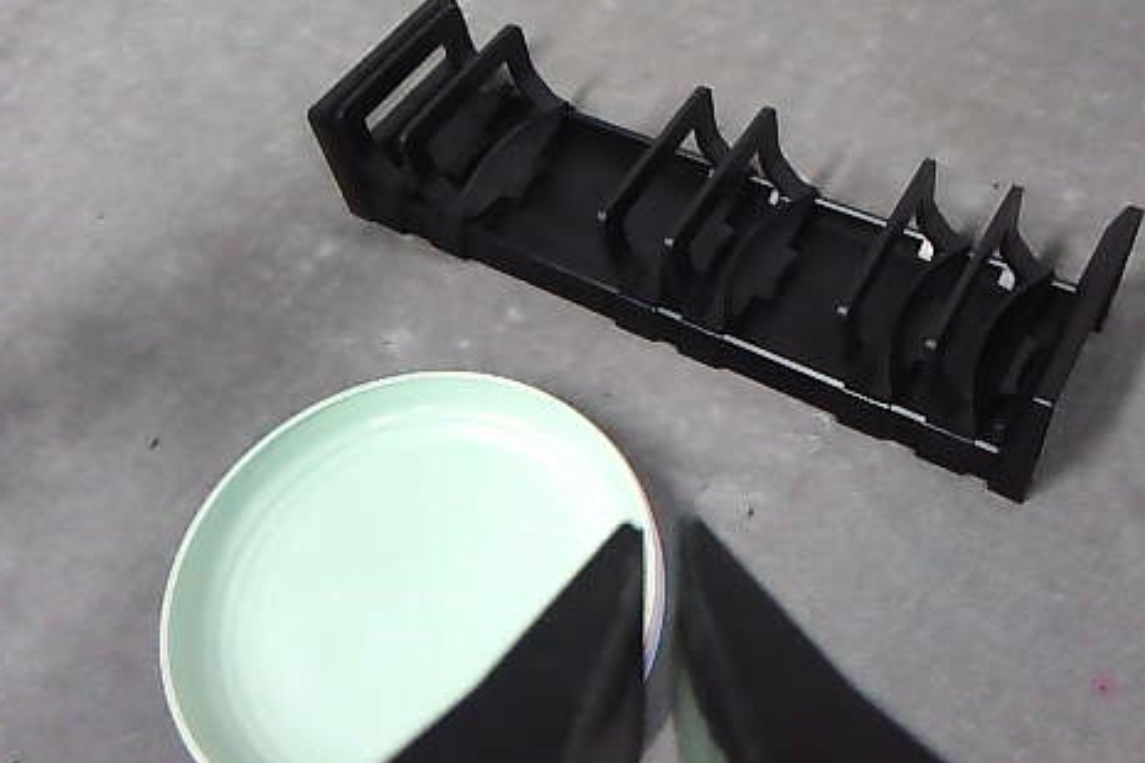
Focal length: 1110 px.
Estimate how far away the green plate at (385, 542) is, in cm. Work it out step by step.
Actual span ≈ 21.0 cm
Edge pixels: (165, 682), (628, 470)
Span in the image = sqrt((628 - 165)^2 + (682 - 470)^2) = 509 px
Depth = focal length * actual span / span in the image = 1110 * 21.0 / 509 = 45.8 cm
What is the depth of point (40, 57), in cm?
77.3
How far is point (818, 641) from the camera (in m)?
0.467
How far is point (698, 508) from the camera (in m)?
0.510
